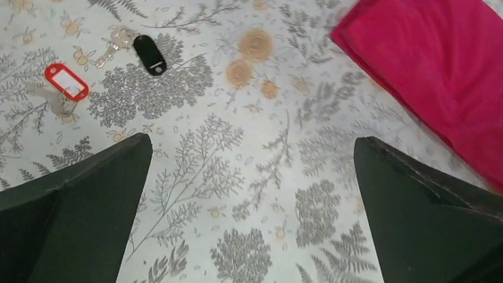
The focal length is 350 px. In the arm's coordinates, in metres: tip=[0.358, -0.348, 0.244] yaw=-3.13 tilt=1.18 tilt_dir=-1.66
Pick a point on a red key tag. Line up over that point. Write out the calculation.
Red key tag: at (59, 76)
Going straight down, the gripper lands at: (202, 178)
Offset right in the picture ≈ -0.149 m
Offset up in the picture ≈ 0.097 m
Picture right, in the arm's axes = (cos(yaw), sin(yaw)) = (cos(-3.13), sin(-3.13)) = (-1.000, -0.012)
Picture up, in the arm's axes = (-sin(yaw), cos(yaw)) = (0.012, -1.000)
Move = offset right × picture right + offset up × picture up = -0.149 × (-1.000, -0.012) + 0.097 × (0.012, -1.000) = (0.150, -0.095) m
New position = tip + move = (0.358, -0.348) + (0.150, -0.095) = (0.508, -0.443) m
Distance to move = √(0.150² + (-0.095)²) = 0.178 m
Lined up to begin with (within 0.02 m)? 0.178 ≥ 0.02, so no
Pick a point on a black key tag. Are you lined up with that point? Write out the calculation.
Black key tag: at (148, 54)
Going straight down, the gripper lands at: (202, 178)
Offset right in the picture ≈ -0.065 m
Offset up in the picture ≈ 0.128 m
Picture right, in the arm's axes = (cos(yaw), sin(yaw)) = (cos(-3.13), sin(-3.13)) = (-1.000, -0.012)
Picture up, in the arm's axes = (-sin(yaw), cos(yaw)) = (0.012, -1.000)
Move = offset right × picture right + offset up × picture up = -0.065 × (-1.000, -0.012) + 0.128 × (0.012, -1.000) = (0.067, -0.127) m
New position = tip + move = (0.358, -0.348) + (0.067, -0.127) = (0.425, -0.475) m
Distance to move = √(0.067² + (-0.127)²) = 0.144 m
Lined up (within 0.02 m)? 0.144 ≥ 0.02, so no
